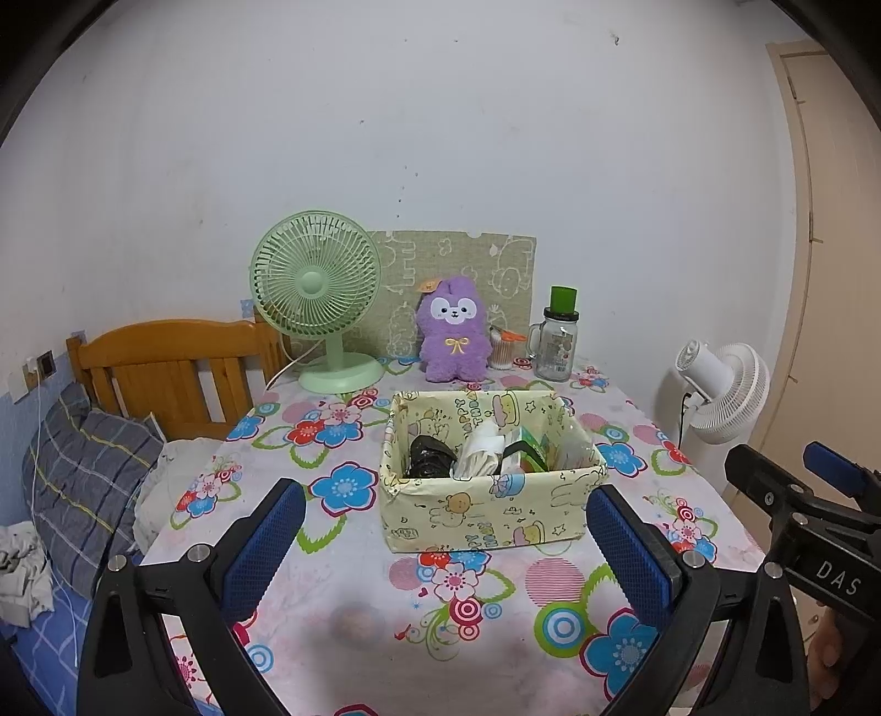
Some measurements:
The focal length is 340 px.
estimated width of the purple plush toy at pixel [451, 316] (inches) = 4.9
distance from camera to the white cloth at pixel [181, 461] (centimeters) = 49.6
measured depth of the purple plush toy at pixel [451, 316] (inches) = 25.2
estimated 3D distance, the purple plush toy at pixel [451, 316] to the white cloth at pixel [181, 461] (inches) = 23.8
